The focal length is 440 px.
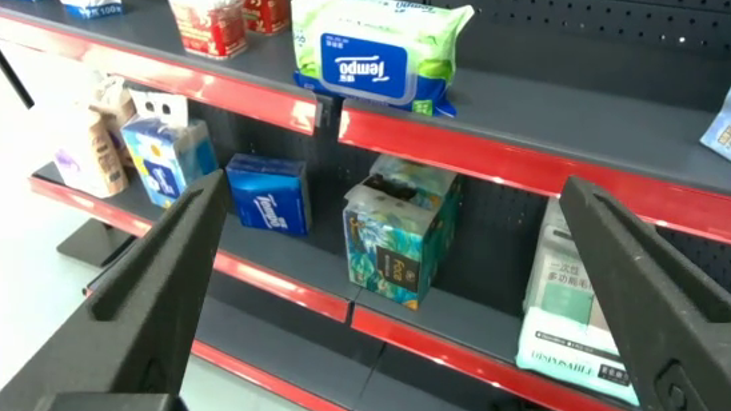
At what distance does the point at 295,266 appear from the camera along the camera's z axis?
85.0cm

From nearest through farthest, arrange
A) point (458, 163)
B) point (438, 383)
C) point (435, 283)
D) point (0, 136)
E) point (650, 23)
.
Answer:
point (458, 163)
point (650, 23)
point (435, 283)
point (438, 383)
point (0, 136)

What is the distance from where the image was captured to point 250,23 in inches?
24.69

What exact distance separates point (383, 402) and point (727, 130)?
0.86 m

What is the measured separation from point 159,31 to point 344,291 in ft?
1.69

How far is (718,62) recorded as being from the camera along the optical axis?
0.56 metres

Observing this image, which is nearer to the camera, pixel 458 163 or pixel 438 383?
pixel 458 163

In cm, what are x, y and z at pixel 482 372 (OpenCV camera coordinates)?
(18.7, 26.8, 70.0)

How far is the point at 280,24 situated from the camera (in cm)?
63.1

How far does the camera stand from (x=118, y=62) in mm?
635

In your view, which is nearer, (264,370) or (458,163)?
(458,163)

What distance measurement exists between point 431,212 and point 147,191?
668mm

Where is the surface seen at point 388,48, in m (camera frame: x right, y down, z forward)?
(0.023, -0.155, 0.435)

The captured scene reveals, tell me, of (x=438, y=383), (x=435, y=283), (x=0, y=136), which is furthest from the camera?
(x=0, y=136)

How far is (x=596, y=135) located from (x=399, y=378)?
0.80 meters

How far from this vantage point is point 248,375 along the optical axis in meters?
1.13

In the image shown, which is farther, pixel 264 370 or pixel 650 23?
pixel 264 370

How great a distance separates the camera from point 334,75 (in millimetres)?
478

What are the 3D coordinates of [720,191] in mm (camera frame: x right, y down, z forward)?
(310, -12, 381)

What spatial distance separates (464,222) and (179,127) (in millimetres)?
592

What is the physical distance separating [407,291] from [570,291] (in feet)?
0.83

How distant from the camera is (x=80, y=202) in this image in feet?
3.54

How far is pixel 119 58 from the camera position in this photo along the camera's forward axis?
24.76 inches
